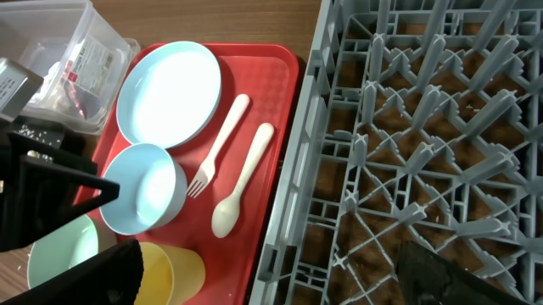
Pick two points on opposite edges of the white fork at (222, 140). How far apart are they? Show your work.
Physical size ≈ 15.7 cm
Edges: (193, 197), (246, 96)
Apparent size = √((246 − 193)² + (197 − 96)²) = 114 px
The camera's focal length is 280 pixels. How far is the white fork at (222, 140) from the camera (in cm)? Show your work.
Depth = focal length × physical size ÷ apparent size = 280 × 15.7 ÷ 114 = 38.6 cm
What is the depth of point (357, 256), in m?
0.283
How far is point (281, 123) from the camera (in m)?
0.362
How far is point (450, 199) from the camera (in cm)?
27.3
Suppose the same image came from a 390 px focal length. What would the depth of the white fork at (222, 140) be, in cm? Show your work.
Depth = focal length × physical size ÷ apparent size = 390 × 15.7 ÷ 114 = 53.7 cm
